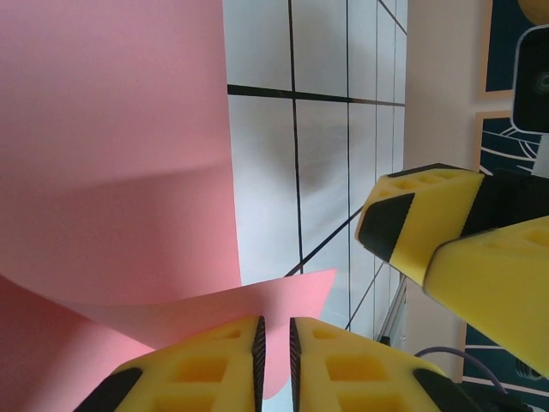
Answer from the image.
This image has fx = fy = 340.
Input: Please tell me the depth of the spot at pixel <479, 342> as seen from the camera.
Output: It's 61.9 centimeters away.
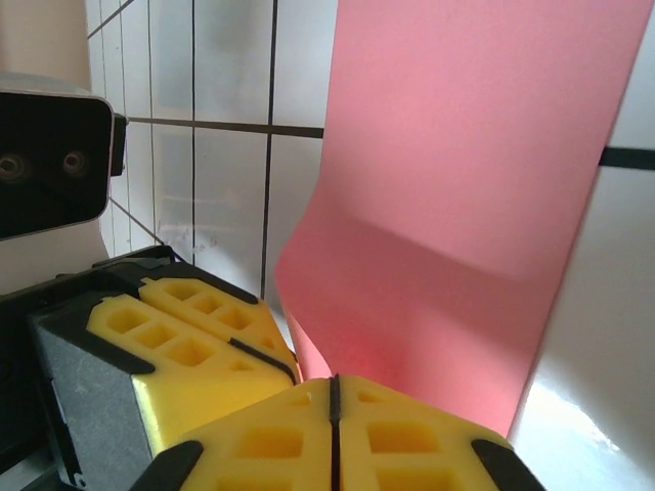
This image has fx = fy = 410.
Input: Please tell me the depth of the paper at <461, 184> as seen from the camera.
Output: It's 10.9 centimeters away.
